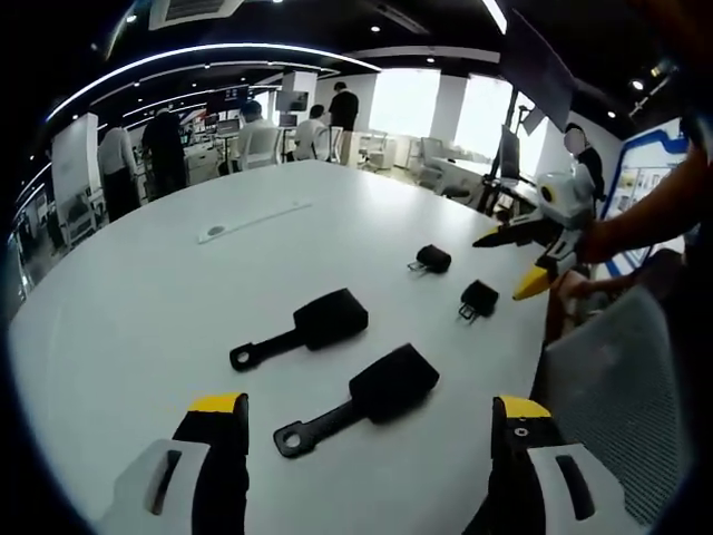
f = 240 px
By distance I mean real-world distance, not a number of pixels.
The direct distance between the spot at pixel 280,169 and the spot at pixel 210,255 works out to 66.7 centimeters.
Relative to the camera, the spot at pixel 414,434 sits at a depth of 18.1 centimeters.
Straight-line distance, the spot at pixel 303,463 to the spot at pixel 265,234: 39.3 centimeters.
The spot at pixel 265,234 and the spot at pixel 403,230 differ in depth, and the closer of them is the spot at pixel 265,234.
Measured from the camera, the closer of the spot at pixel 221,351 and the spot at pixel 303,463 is the spot at pixel 303,463.
